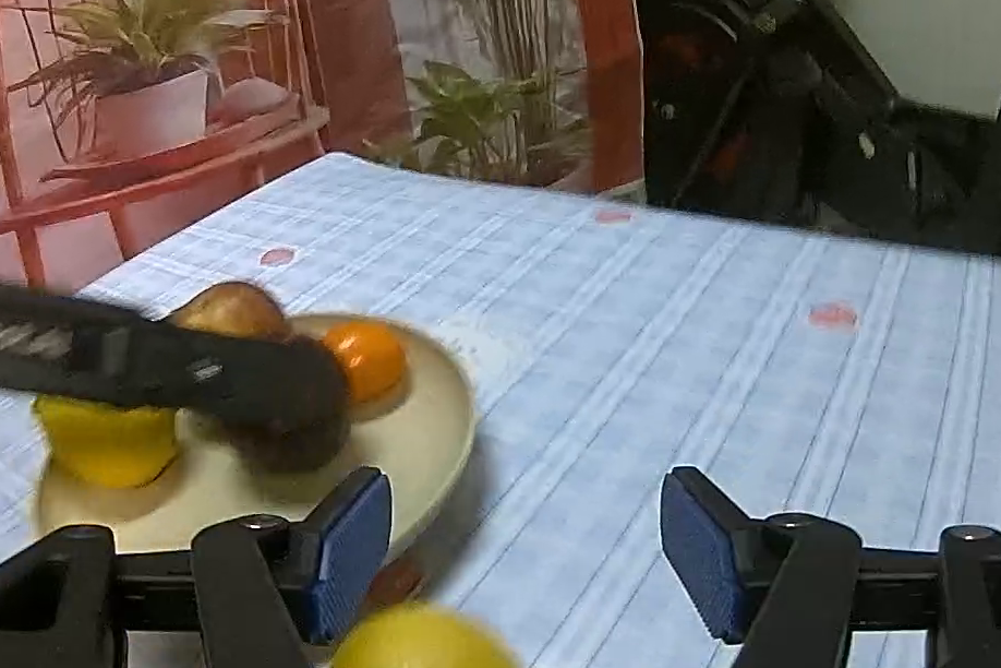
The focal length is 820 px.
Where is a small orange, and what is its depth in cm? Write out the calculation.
Pixel: (371, 357)
Edges: (351, 321), (389, 393)
Apparent size = √((389 - 351)² + (393 - 321)²) = 81 px
True size ≈ 3.8 cm
Distance from the camera = focal length × true size / apparent size = 820 × 3.8 / 81 = 38.5 cm
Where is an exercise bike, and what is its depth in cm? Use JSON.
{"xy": [776, 116], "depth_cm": 118.4}
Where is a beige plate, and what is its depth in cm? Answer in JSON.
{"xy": [413, 437], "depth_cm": 34.1}
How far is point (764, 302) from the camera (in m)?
0.414
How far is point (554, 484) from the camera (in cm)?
31.8
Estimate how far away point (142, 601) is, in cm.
8.1
